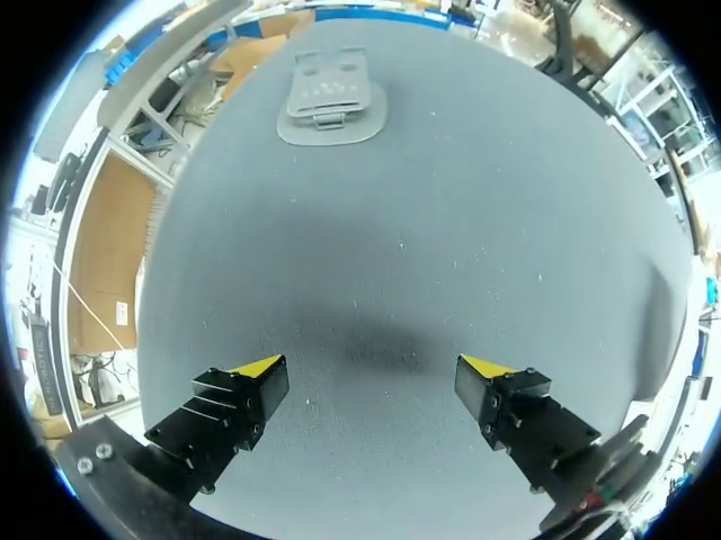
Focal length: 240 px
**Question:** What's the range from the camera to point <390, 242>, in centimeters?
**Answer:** Roughly 13.5 cm

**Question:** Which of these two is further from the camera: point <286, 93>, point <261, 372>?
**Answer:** Point <286, 93>

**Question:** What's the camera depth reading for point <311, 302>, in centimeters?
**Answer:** Roughly 13.0 cm

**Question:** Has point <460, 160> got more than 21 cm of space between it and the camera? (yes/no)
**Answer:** No

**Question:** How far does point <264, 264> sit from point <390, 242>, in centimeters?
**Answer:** Roughly 7.6 cm

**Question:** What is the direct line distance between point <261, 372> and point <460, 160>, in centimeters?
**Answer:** Roughly 17.3 cm

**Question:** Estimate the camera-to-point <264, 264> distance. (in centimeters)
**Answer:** Roughly 13.2 cm

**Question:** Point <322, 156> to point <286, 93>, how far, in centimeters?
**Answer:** Roughly 9.1 cm

